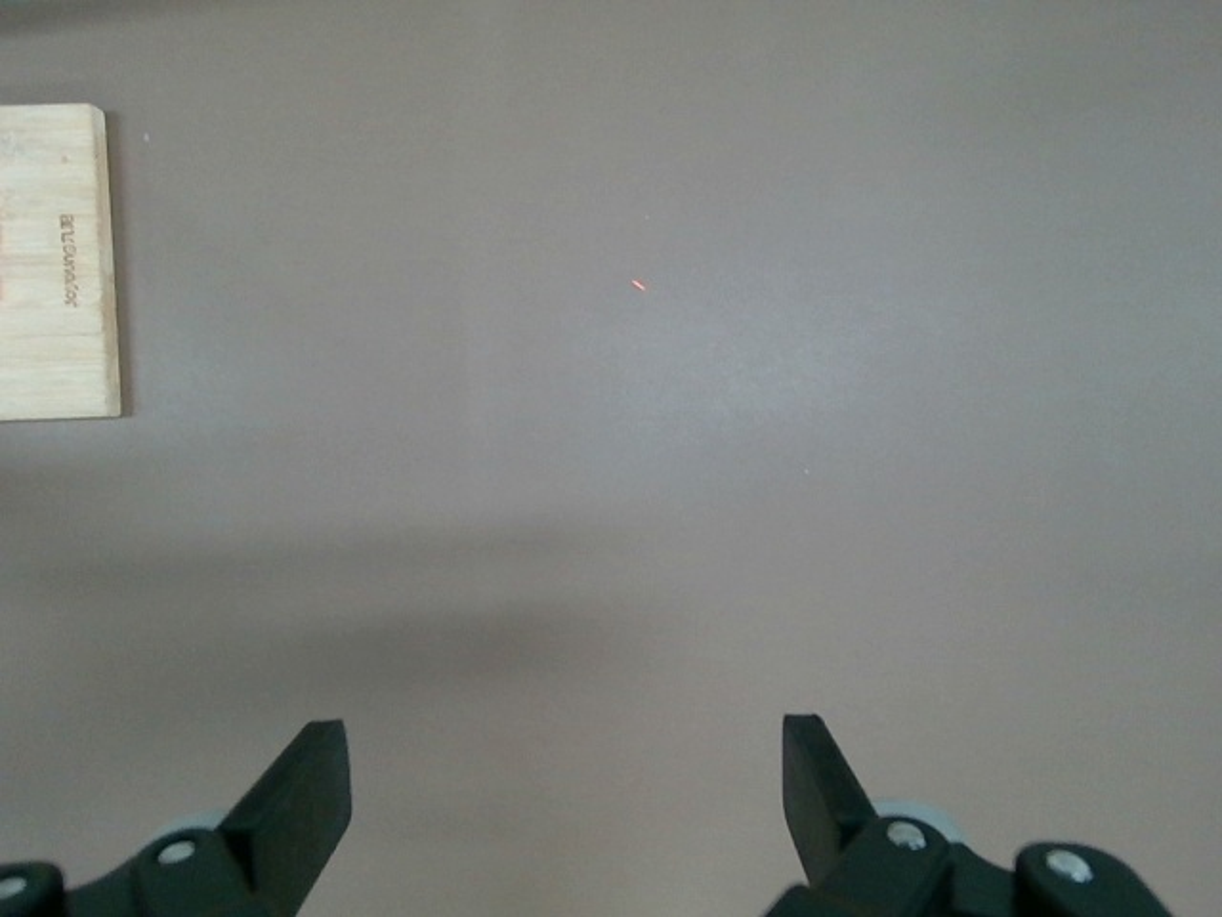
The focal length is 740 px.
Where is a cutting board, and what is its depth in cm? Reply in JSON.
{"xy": [58, 253], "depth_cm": 56.3}
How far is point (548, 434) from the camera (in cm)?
57.6
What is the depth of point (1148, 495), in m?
0.57
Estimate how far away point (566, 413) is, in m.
0.58
